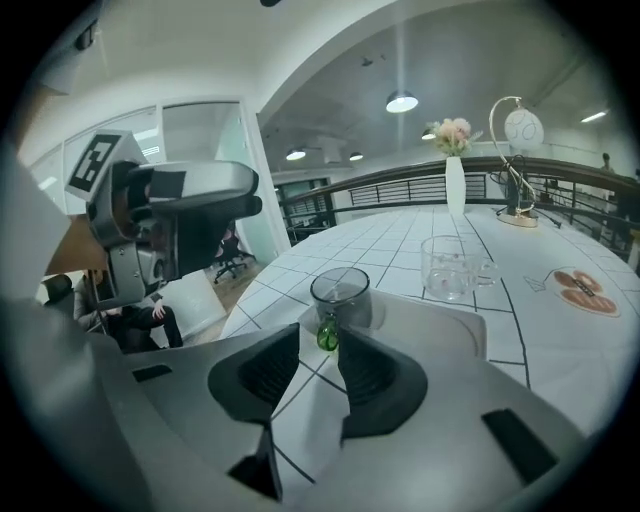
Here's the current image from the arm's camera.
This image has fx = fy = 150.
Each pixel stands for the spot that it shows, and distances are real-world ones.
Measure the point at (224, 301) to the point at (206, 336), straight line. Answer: Around 0.7 metres.
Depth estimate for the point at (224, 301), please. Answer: About 1.8 metres.
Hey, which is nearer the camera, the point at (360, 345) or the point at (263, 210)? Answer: The point at (360, 345) is closest.
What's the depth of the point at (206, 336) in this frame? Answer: Around 1.2 metres.
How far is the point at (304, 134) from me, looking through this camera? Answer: Somewhere near 3.6 metres.
